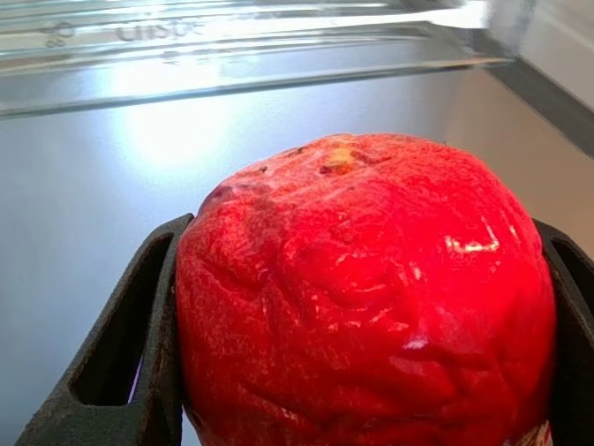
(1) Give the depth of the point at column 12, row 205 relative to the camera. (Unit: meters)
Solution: 0.545 meters
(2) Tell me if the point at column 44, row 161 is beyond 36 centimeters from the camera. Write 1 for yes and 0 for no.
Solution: 1
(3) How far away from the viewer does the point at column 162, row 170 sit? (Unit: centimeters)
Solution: 58.3 centimeters
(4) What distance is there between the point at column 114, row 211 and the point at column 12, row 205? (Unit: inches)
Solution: 3.7 inches
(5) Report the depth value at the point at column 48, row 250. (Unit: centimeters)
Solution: 59.3 centimeters
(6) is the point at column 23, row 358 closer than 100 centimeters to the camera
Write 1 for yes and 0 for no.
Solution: 1
